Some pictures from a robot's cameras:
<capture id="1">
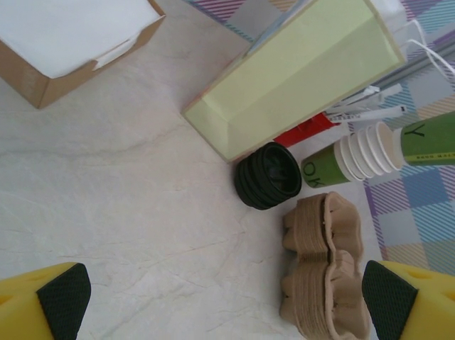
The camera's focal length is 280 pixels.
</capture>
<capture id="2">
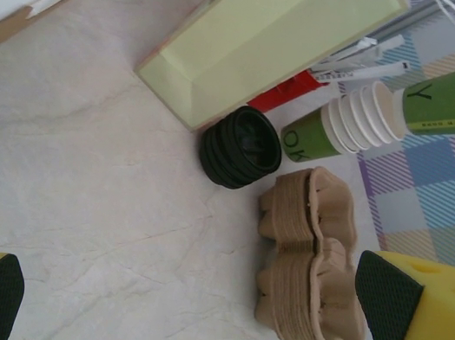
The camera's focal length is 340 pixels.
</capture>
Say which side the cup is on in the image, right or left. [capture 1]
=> right
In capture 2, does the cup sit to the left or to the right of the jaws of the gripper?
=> right
